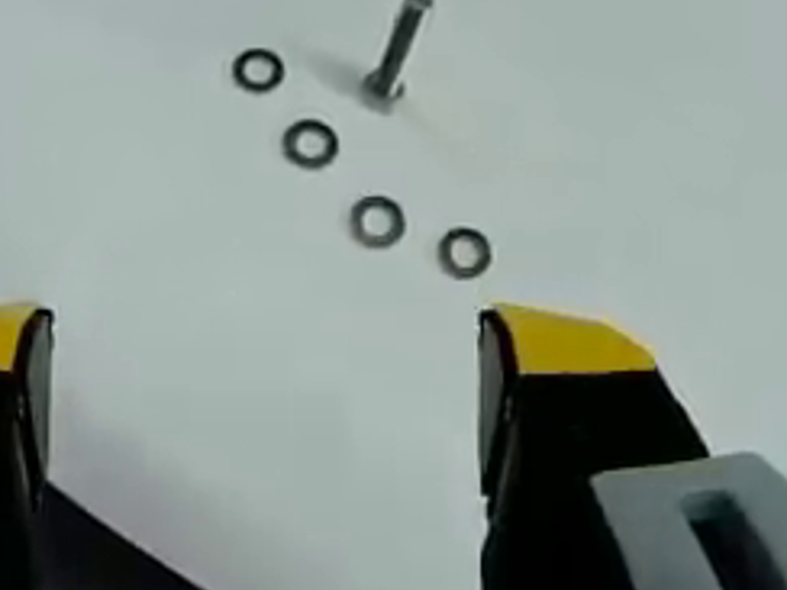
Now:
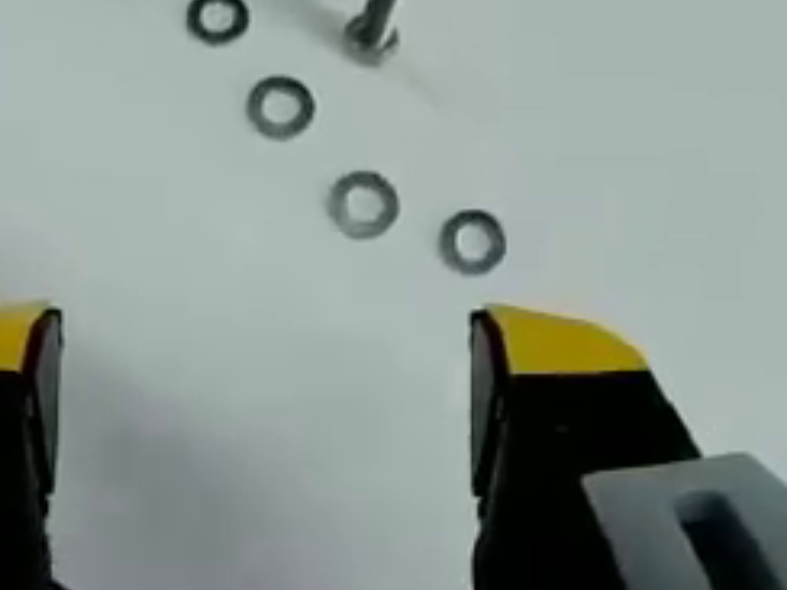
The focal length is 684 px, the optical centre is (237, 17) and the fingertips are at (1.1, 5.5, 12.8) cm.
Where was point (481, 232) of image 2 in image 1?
[471, 245]
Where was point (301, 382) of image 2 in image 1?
[325, 365]
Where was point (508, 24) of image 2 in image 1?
[497, 78]
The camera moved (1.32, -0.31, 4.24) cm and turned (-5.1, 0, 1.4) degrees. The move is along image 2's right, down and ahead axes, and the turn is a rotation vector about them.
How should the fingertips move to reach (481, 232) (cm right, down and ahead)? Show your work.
In image 1: (471, 245)
Lens distortion: too large to triangulate
Depth by eye ≈ 17.5 cm
Right of the camera ≈ 6.8 cm
Down from the camera ≈ 6.0 cm
Offset = (right, down, depth) - fingertips = (6.8, 6.0, 17.5) - (1.1, 5.5, 12.8) = (5.7, 0.5, 4.7) cm
Is that point where the fingertips would close? no
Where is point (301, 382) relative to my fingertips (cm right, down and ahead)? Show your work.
In image 1: (325, 365)
Lens distortion: noticeable, but triangulation still works here
Without the rotation = (325, 365) rotated by (5.1, 0, -1.4) degrees = (329, 289)
Parallax in y = 289 - 382 = -93 px
Pixels from centre = 289 - 17 = 272 px
Depth = (focal length * move down - pixels from centre * move ahead) / parallax = (684 * (-0.31) - 272 * 4.24) / (-93) = (-212.04 - 1153.28) / (-93) = -1365.32 / (-93) = 14.7 cm
Right of the camera ≈ 1.5 cm
Down from the camera ≈ 8.8 cm
Offset = (right, down, depth) - fingertips = (1.5, 8.8, 14.7) - (1.1, 5.5, 12.8) = (0.4, 3.3, 1.9) cm
Is that point where the fingertips would close? no
